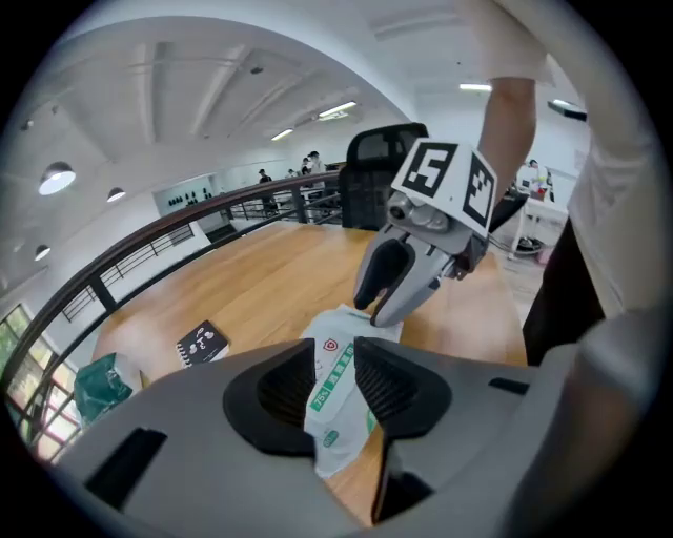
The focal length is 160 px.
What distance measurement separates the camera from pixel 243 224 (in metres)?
4.701

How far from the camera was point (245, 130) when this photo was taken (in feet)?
13.330

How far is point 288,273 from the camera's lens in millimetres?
397

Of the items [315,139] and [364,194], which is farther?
[315,139]

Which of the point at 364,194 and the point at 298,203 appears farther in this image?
the point at 298,203

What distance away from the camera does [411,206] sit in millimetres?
147

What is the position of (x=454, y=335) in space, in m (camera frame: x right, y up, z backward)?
(0.181, -0.106, -0.192)

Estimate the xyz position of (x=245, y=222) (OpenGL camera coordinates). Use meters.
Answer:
(-2.904, 1.416, -4.694)

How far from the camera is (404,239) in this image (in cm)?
17.1

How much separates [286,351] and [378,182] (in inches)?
27.47

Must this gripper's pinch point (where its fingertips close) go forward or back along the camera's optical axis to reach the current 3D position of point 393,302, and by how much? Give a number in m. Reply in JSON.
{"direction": "forward", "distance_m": 0.034}

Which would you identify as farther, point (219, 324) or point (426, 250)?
point (219, 324)

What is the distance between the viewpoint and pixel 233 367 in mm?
53

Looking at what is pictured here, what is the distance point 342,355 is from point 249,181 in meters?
6.749

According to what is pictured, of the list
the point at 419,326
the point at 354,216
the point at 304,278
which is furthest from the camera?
the point at 354,216

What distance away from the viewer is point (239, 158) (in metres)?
4.478

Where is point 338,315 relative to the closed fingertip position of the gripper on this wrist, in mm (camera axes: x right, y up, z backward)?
(-2, -20, -114)

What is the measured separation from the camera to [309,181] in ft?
3.721

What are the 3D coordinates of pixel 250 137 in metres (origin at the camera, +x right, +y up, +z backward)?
(-2.977, 4.593, -4.327)

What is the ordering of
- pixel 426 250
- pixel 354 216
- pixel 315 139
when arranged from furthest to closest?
1. pixel 315 139
2. pixel 354 216
3. pixel 426 250

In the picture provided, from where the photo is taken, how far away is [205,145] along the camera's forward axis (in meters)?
3.485

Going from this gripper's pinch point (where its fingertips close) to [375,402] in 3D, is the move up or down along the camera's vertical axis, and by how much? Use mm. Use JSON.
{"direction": "down", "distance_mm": 28}

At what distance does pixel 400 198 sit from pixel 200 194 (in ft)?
22.211

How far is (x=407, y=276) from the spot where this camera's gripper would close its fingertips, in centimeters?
8.2

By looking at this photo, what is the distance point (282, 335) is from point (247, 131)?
686.0cm

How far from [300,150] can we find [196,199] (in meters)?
4.359

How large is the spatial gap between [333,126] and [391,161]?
20.641 feet
